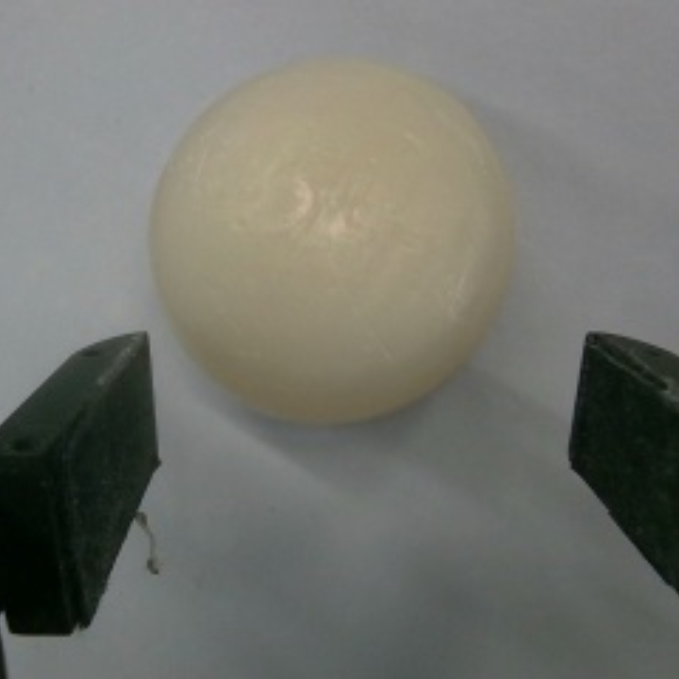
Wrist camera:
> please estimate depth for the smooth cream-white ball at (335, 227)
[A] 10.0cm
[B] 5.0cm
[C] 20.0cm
[A] 10.0cm
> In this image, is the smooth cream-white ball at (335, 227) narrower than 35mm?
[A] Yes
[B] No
[B] No
